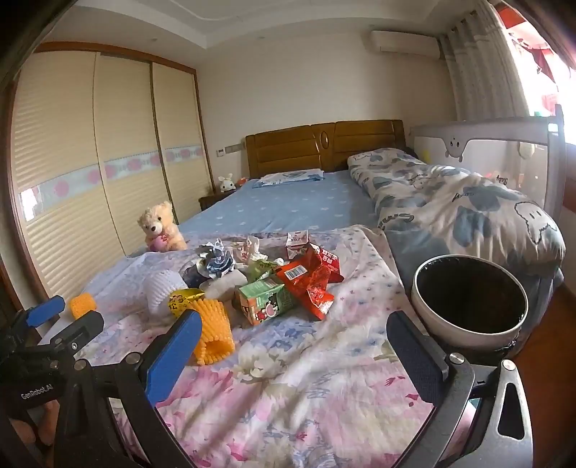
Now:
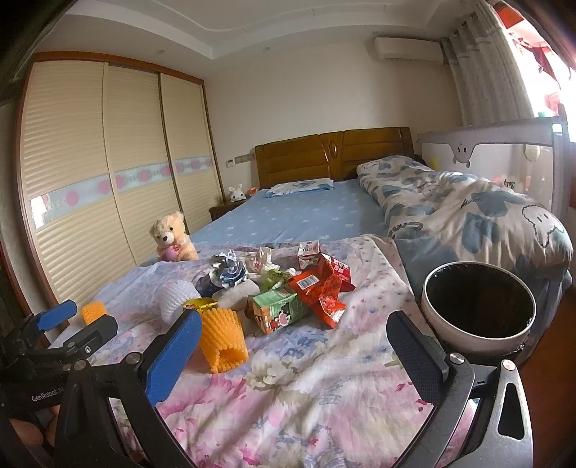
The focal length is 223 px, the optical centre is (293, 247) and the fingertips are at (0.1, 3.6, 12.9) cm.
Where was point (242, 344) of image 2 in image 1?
[229, 336]
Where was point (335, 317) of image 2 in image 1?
[324, 308]
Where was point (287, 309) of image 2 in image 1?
[274, 300]
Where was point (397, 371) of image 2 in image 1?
[387, 365]
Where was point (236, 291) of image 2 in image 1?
[223, 281]
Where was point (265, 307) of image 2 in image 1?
[252, 298]
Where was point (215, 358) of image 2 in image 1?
[201, 350]
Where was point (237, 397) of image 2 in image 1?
[224, 390]
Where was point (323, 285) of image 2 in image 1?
[311, 276]
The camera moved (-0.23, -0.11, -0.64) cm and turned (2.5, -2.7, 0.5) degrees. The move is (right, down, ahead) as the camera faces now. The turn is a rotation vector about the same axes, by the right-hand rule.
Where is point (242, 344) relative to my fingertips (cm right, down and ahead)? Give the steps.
Match in image 1: (229, 336)
Lens distortion: small
Corrected for the turn = (229, 336) rotated by (-2.5, 2.7, -0.5) degrees = (240, 347)
Disparity in y = 347 - 344 = 3 px, too small to triangulate
Depth ≈ 24.2 cm
Right of the camera ≈ -6.0 cm
Down from the camera ≈ 11.6 cm
Offset = (right, down, depth) - fingertips = (-6.0, 11.6, 24.2) - (0.1, 3.6, 12.9) = (-6.1, 8.0, 11.3) cm
Between the fingers? no
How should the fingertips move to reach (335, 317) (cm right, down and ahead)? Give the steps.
Match in image 1: (324, 308)
Lens distortion: small
Corrected for the turn = (324, 308) rotated by (-2.5, 2.7, -0.5) degrees = (336, 319)
Disparity in y = 319 - 317 = 2 px, too small to triangulate
Depth ≈ 29.1 cm
Right of the camera ≈ 5.9 cm
Down from the camera ≈ 9.6 cm
Offset = (right, down, depth) - fingertips = (5.9, 9.6, 29.1) - (0.1, 3.6, 12.9) = (5.8, 6.0, 16.2) cm
Between the fingers? no
